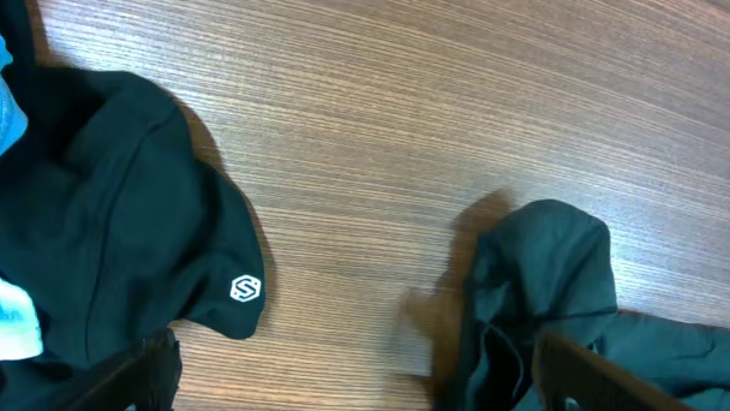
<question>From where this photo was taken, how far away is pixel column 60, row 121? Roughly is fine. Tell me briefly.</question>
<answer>Maybe 216 mm.</answer>
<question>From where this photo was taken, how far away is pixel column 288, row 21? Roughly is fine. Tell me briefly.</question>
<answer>Maybe 262 mm.</answer>
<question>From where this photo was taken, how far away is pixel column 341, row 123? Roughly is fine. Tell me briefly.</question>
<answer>Maybe 273 mm.</answer>
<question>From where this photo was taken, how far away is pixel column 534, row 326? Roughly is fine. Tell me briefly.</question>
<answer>Maybe 264 mm.</answer>
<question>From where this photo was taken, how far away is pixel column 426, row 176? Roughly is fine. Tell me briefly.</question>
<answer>Maybe 289 mm.</answer>
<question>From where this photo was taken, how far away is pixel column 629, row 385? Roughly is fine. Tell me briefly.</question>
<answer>Maybe 66 mm.</answer>
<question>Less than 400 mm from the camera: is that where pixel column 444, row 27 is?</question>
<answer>Yes.</answer>
